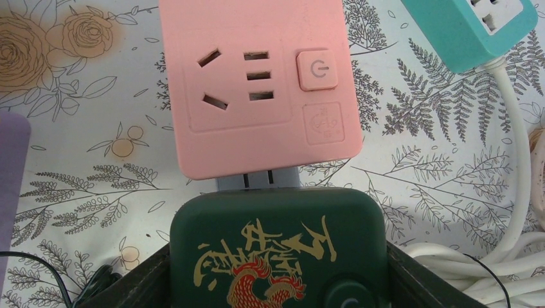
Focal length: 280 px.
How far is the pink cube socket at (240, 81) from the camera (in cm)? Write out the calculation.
True size ≈ 5.8 cm
Opposite edges: (169, 91), (350, 68)
Apparent size = √((350 - 169)² + (91 - 68)²) = 182 px
Depth = focal length · true size / apparent size = 280 · 5.8 / 182 = 8.9 cm
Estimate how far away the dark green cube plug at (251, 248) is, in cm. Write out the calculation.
True size ≈ 5.5 cm
Opposite edges: (170, 248), (386, 248)
Apparent size = 386 - 170 = 216 px
Depth = focal length · true size / apparent size = 280 · 5.5 / 216 = 7.1 cm
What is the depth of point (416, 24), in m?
0.196
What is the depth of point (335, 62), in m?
0.091
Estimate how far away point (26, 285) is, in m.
0.147
